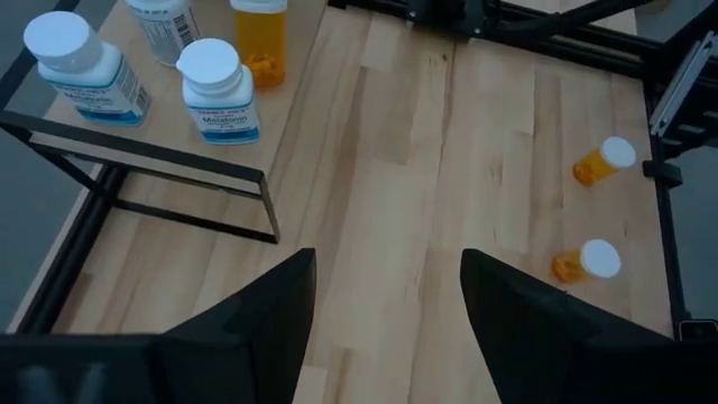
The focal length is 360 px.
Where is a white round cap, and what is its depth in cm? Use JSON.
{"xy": [599, 254], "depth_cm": 41.9}
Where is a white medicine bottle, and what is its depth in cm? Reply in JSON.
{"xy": [163, 16], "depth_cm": 29.2}
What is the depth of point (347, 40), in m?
0.566
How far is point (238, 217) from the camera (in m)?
0.446
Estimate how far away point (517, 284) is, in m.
0.080
